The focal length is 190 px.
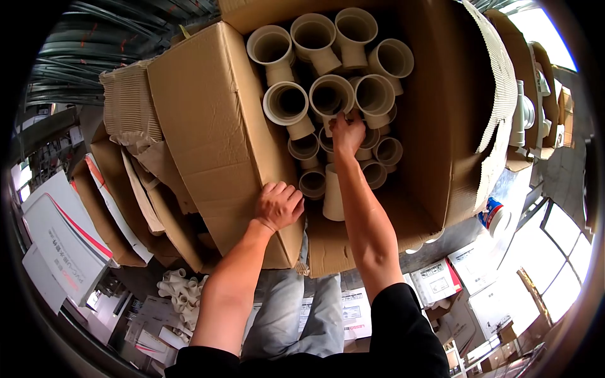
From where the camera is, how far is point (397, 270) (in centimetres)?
27.2

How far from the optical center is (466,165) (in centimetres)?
38.4

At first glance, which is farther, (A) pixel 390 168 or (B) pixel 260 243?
(A) pixel 390 168

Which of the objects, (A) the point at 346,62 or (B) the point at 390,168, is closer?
(A) the point at 346,62

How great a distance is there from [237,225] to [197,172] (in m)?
0.182

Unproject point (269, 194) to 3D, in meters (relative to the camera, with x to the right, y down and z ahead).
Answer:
(-0.076, 0.021, 0.435)

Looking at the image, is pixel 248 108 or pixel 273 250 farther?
pixel 273 250

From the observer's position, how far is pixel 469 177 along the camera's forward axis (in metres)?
0.403

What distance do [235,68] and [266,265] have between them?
54.6 centimetres

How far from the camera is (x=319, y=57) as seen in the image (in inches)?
18.57

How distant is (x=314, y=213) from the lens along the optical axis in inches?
32.64

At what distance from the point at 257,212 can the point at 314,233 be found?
0.330 metres

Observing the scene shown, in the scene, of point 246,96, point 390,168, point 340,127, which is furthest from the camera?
point 390,168

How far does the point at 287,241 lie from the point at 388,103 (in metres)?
0.492

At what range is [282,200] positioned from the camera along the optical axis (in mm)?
439

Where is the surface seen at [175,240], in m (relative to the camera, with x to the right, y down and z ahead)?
(-0.477, 0.207, 0.583)

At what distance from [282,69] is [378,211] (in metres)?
0.438

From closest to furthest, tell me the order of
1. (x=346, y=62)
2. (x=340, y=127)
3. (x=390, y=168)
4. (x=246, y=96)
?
(x=246, y=96) → (x=340, y=127) → (x=346, y=62) → (x=390, y=168)

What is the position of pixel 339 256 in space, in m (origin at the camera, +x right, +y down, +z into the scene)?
(0.119, 0.232, 0.594)

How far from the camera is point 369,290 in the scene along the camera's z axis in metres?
0.280

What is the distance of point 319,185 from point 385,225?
1.850ft

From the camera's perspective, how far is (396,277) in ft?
0.856

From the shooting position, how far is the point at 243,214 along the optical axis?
1.604 feet
